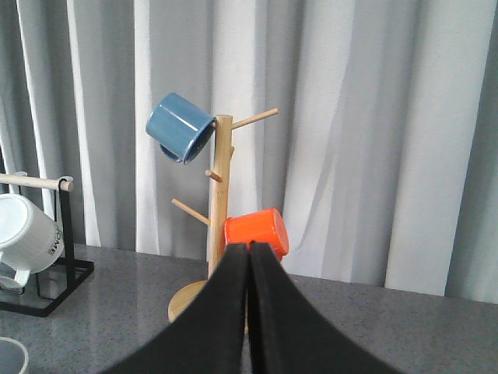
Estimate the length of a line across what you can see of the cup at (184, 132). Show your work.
Actual size ≈ 7.9 cm
Edges: (153, 111), (204, 145)
Size in pixels = √((204 − 153)² + (145 − 111)²) = 61 px
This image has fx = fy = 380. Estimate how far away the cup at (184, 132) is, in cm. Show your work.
Depth = focal length × actual size ÷ size in pixels = 380 × 7.9 ÷ 61 = 49.2 cm
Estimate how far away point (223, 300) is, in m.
0.080
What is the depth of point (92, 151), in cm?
68.6
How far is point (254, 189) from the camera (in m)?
0.633
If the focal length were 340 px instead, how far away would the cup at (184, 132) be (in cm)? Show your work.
Depth = focal length × actual size ÷ size in pixels = 340 × 7.9 ÷ 61 = 44.0 cm
